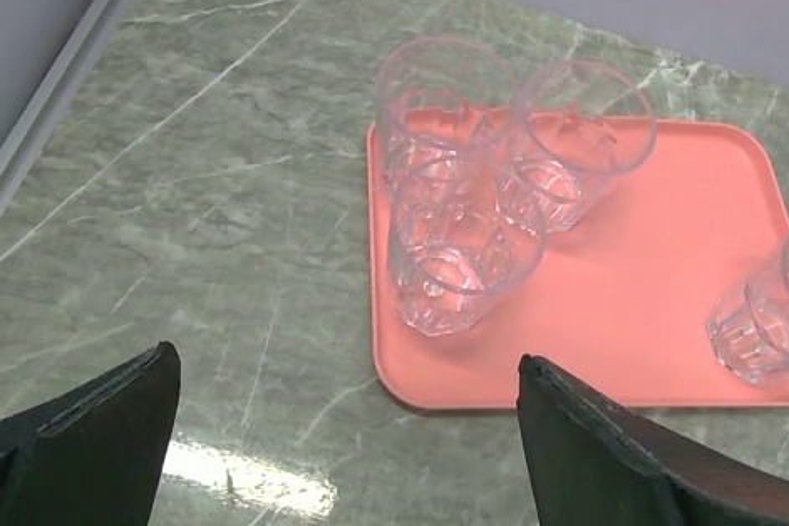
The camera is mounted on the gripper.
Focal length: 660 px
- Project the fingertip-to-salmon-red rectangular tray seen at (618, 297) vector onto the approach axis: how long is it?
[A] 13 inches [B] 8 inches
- [B]
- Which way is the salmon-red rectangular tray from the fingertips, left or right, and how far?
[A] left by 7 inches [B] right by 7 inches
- [B]
